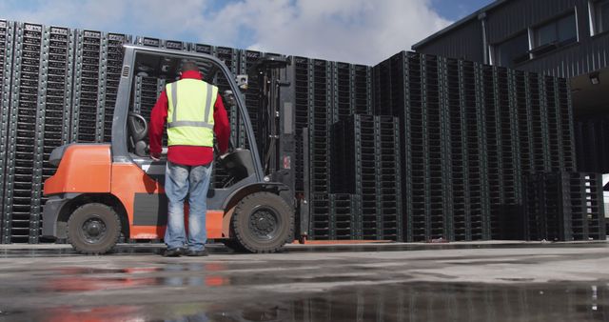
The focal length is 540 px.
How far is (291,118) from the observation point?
23.8 ft

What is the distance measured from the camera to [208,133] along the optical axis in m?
5.90

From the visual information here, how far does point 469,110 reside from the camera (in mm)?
11836

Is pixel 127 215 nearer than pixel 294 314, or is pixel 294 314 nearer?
pixel 294 314

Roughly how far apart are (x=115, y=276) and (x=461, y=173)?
9156mm

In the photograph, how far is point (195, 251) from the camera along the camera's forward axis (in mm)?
5723

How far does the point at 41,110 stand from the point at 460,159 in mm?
8302

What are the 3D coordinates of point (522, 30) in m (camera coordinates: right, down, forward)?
(7.68, -4.60, 19.08)

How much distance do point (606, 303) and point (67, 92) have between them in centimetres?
961

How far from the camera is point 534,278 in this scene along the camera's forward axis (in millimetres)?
3551

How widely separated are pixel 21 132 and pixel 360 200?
20.8 ft

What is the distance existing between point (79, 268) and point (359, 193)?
22.5 ft

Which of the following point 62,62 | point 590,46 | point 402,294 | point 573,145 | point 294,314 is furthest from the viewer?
point 590,46

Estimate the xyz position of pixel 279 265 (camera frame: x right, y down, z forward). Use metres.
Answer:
(-0.21, 0.87, 4.51)

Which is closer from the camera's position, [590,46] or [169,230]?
[169,230]

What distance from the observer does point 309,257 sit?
18.1 feet

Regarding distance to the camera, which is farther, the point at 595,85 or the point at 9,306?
the point at 595,85

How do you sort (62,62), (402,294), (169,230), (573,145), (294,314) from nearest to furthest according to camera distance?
(294,314) → (402,294) → (169,230) → (62,62) → (573,145)

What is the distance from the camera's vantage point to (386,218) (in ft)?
35.1

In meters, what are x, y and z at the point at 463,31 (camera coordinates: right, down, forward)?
(6.52, -5.28, 22.20)

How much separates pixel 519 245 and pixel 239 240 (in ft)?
17.0

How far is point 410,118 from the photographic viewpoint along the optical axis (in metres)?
11.1

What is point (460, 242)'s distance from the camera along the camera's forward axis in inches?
431
